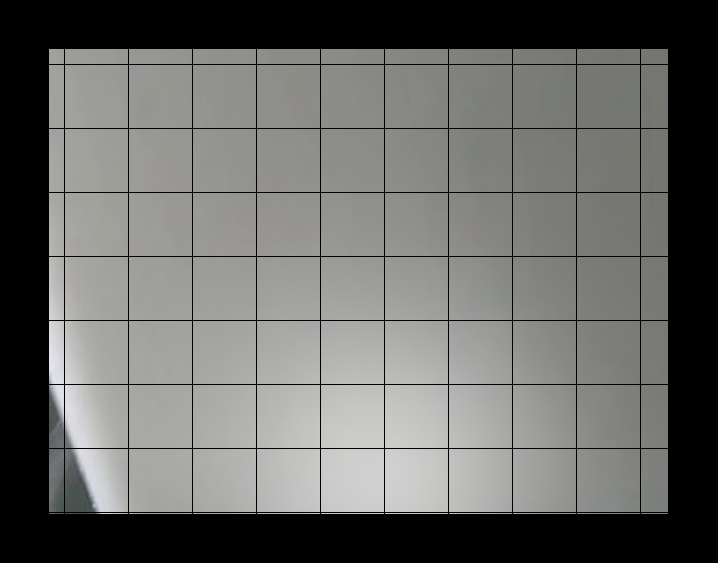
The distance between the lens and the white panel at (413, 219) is five centimetres.
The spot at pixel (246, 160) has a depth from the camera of five centimetres.
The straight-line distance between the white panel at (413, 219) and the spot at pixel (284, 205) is one centimetre.
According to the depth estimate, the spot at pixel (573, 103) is five centimetres from the camera.
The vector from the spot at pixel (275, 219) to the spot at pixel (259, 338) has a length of one centimetre.
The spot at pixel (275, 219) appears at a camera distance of five centimetres.
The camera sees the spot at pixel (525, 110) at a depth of five centimetres.
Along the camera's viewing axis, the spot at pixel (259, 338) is five centimetres out.
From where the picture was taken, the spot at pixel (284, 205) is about five centimetres away.
